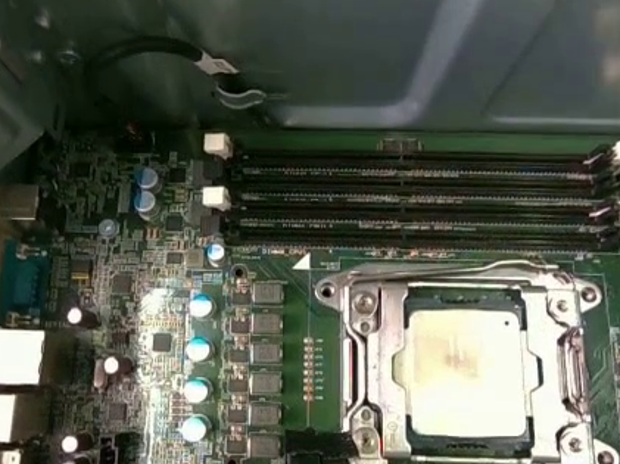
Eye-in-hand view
What's the z-distance of the cpu cover at (469, 289) from the camera?

21.1 cm

For this image, determine the depth of pixel (382, 115).

22.6 cm

Guess how far pixel (404, 30) is from the lens.

17.2 cm

Report the depth value at pixel (446, 239).

21.5 cm

Is it pixel (87, 86) or pixel (33, 155) that's closer to the camera?

pixel (87, 86)

